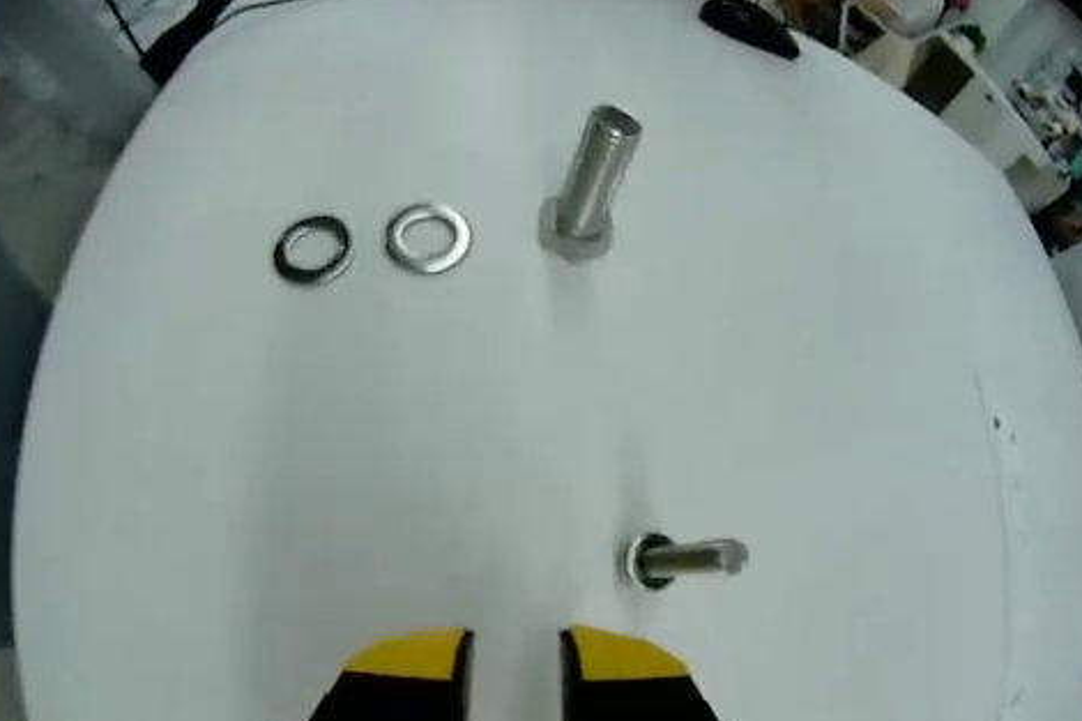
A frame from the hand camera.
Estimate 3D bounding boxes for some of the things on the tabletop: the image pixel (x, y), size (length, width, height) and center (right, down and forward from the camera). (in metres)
1. silver metal bolt: [652, 560]; [0.018, 0.012, 0.060]; [0.040, 0.057, 0.130] m
2. silver metal bolt: [574, 224]; [0.029, 0.020, 0.065]; [0.019, -0.063, 0.177] m

